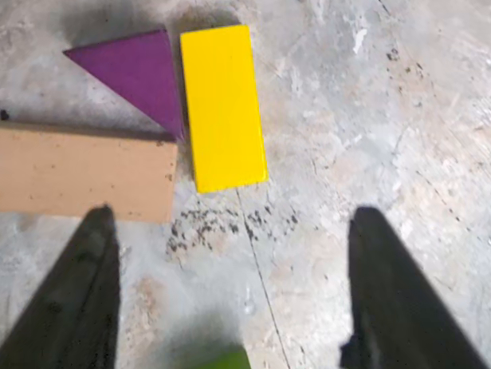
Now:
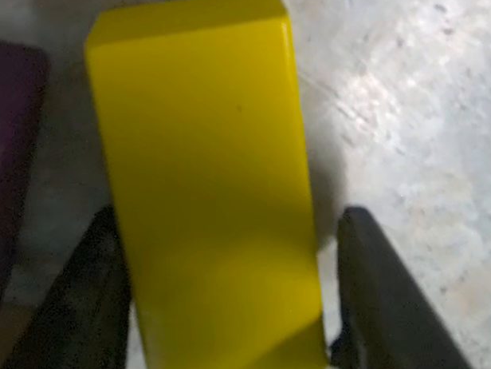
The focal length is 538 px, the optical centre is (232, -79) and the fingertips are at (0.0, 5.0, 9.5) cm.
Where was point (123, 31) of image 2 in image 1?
[193, 37]
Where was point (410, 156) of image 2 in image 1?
[307, 98]
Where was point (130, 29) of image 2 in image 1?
[196, 37]
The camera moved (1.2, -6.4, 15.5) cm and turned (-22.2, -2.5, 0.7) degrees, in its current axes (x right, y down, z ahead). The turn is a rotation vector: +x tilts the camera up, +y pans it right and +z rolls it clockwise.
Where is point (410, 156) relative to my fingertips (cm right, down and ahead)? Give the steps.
In image 1: (307, 98)
Lens distortion: small
Without the rotation = (307, 98) rotated by (22.2, 2.5, -0.7) degrees = (328, -117)
Disparity in y = -117 - 156 = -273 px
Pixels from centre = -117 - (-79) = -38 px
Depth = (focal length * move down - pixels from centre * move ahead) / disparity = (538 * (-6.4) - (-38) * 15.5) / (-273) = (-3443.2 - (-589)) / (-273) = -2854.2 / (-273) = 10.5 cm
Right of the camera ≈ 3.4 cm
Down from the camera ≈ 4.3 cm
From the fingertips = (right, down, depth) - fingertips = (3.4, 4.3, 10.5) - (0.0, 5.0, 9.5) = (3.4, -0.7, 1.0) cm
Is that point where the fingertips would close? maybe
